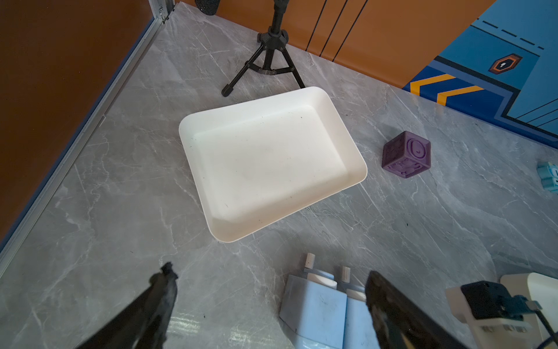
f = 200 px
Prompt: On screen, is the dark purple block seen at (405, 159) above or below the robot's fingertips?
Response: above

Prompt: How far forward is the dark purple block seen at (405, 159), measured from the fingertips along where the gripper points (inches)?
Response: 10

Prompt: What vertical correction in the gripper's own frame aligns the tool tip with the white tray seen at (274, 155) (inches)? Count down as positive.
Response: 2

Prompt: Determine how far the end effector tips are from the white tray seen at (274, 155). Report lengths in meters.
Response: 0.26

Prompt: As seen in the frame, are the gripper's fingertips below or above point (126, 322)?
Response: above

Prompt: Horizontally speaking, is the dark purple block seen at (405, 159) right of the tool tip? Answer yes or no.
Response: yes

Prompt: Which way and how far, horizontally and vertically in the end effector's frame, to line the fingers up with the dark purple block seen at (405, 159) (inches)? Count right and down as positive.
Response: [9, 2]

